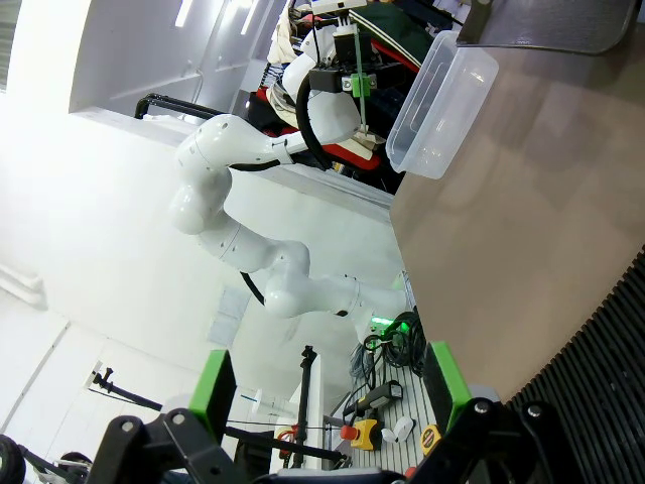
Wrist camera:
Depth check: which is nearer the camera, the surface at (x=469, y=127) or the surface at (x=350, y=158)?

surface at (x=469, y=127)

So how far away from us is the surface at (x=85, y=207) in this picture? [centimetres] Leave out the unit.

203.0

I want to know how far the surface at (x=42, y=155) is from the camera. [centimetres] Leave out the unit.

184.4

